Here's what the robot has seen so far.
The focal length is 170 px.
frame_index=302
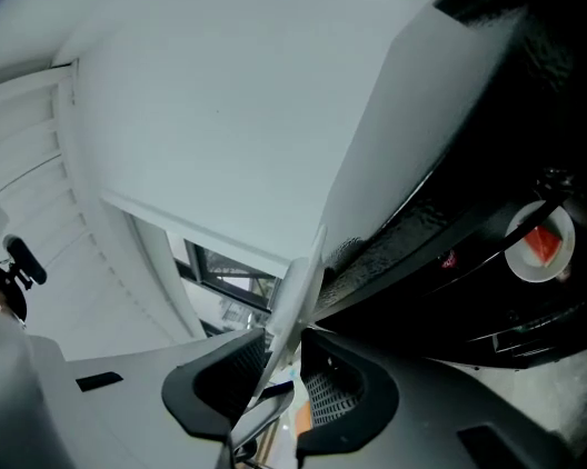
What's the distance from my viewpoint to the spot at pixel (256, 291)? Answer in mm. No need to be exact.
The distance from the camera to the spot at pixel (256, 291) is 1448 mm.
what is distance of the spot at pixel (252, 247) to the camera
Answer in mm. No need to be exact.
The spot at pixel (252, 247) is at a depth of 684 mm.
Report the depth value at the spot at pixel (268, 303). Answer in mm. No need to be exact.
The spot at pixel (268, 303) lies at roughly 1421 mm from the camera.
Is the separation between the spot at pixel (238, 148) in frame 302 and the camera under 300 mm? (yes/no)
no
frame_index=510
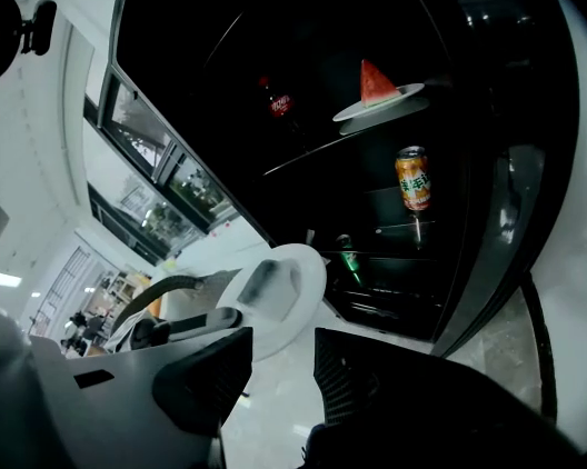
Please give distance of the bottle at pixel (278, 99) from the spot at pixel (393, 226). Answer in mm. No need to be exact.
The estimated distance from the spot at pixel (393, 226) to the bottle at pixel (278, 99) is 505 mm.
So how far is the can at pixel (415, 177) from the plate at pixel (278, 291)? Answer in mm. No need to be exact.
The segment joining the can at pixel (415, 177) and the plate at pixel (278, 291) has a length of 287 mm.
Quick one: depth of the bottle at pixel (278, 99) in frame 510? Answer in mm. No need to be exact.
The camera is separated from the bottle at pixel (278, 99) in frame 510 by 294 mm.
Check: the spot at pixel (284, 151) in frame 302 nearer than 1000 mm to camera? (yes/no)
yes
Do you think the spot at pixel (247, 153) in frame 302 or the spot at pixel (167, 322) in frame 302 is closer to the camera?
When the spot at pixel (247, 153) in frame 302 and the spot at pixel (167, 322) in frame 302 are compared by distance to the camera, the closer is the spot at pixel (247, 153) in frame 302.
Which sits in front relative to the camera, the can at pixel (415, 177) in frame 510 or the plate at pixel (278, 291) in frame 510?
The can at pixel (415, 177) in frame 510 and the plate at pixel (278, 291) in frame 510 differ in depth, and the closer of them is the plate.
